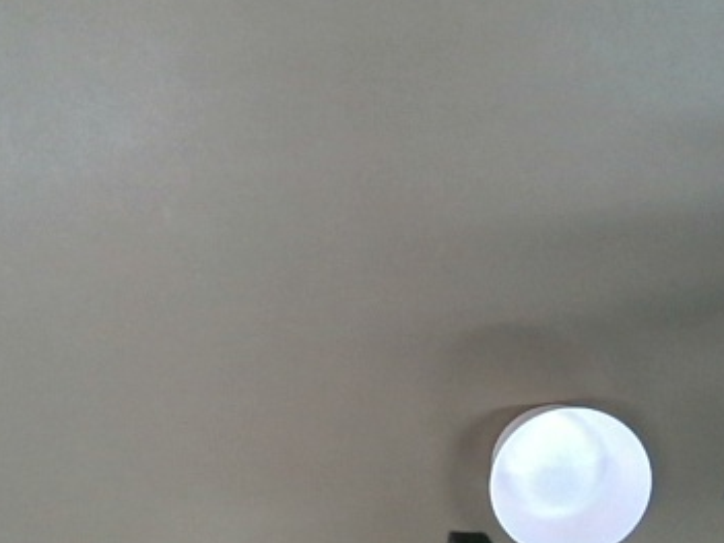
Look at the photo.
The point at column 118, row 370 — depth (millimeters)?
612 mm.

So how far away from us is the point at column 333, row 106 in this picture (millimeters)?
594 mm.

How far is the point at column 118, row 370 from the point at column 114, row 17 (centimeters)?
26.9 cm.

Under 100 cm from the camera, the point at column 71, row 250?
Yes.

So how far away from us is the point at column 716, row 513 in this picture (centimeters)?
66.0 cm.

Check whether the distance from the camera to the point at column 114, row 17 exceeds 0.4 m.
Yes.

